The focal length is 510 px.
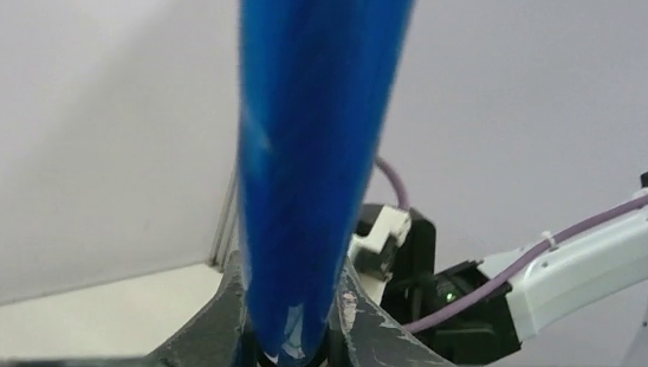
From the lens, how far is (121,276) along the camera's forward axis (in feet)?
3.02

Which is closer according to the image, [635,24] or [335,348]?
[335,348]

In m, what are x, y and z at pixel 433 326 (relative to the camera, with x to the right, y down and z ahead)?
(0.080, 0.105, 0.377)

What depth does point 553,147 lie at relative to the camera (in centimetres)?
79.8

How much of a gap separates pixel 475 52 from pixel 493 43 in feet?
0.10

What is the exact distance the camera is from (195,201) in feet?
3.36

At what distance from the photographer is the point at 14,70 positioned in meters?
0.65

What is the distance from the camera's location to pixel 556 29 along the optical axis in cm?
78.8

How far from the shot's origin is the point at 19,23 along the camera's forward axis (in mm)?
632

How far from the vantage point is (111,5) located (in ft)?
2.39

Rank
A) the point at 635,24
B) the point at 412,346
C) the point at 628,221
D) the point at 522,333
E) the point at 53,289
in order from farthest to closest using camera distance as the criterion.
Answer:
the point at 53,289
the point at 635,24
the point at 628,221
the point at 522,333
the point at 412,346

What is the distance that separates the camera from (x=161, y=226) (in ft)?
3.17

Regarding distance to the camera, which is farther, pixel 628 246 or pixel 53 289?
pixel 53 289

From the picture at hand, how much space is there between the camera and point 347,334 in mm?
87

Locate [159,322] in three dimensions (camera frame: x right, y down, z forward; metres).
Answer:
(-0.261, 0.219, 0.787)

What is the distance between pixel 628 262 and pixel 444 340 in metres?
0.17

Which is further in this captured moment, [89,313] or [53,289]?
[53,289]

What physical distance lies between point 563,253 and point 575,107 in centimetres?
44.7

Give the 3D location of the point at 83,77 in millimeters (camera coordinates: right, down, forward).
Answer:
(-350, -153, 731)

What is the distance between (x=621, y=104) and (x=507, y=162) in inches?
6.90

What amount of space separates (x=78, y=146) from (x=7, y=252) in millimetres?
186

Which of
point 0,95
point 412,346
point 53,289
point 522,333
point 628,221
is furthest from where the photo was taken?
point 53,289

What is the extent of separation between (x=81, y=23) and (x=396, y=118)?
52.9cm
